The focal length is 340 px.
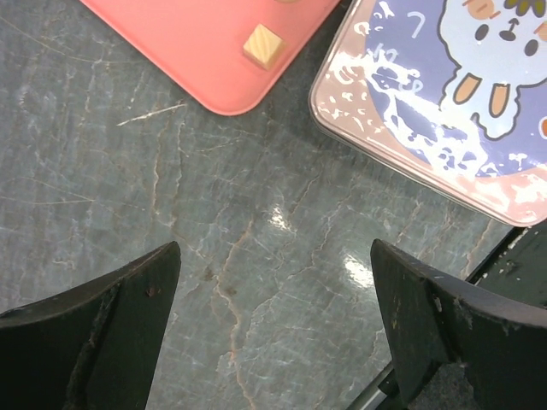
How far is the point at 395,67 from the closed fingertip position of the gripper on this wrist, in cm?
14.9

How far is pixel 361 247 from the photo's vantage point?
0.30 m

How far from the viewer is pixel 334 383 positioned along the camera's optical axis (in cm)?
32.0

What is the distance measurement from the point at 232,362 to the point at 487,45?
330mm

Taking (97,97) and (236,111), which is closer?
(236,111)

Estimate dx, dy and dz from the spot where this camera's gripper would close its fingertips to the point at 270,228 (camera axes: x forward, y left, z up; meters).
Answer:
(0.154, 0.005, -0.001)

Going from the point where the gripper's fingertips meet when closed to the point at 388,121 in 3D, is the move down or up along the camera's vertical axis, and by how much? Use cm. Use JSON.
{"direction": "up", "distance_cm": 7.5}

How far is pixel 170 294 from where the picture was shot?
0.14m

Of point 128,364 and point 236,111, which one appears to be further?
point 236,111

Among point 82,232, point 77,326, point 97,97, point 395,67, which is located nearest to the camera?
point 77,326

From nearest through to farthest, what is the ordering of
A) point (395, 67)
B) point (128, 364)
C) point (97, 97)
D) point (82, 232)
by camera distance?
1. point (128, 364)
2. point (395, 67)
3. point (97, 97)
4. point (82, 232)

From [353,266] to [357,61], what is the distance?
0.17m

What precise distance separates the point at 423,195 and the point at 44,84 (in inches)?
13.95

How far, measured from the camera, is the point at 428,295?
0.303 feet

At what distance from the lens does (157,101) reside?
0.970ft

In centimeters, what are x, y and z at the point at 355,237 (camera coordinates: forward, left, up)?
(29.7, -6.9, -2.8)

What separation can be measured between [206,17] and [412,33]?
167 millimetres

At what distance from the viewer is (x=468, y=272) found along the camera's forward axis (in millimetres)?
292

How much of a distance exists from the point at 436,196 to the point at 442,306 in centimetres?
22.3

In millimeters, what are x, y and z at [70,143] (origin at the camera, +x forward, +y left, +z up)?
(310, 194, 58)

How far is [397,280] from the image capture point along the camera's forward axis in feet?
0.38

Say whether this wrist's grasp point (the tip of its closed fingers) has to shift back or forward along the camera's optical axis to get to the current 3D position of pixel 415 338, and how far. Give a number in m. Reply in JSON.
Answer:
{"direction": "back", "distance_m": 0.048}

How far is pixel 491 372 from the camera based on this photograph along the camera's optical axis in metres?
0.07

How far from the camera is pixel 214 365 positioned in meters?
0.33

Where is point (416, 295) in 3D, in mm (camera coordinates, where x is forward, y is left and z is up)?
(100, -42, -27)

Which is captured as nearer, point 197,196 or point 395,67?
point 395,67

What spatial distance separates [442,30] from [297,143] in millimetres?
131
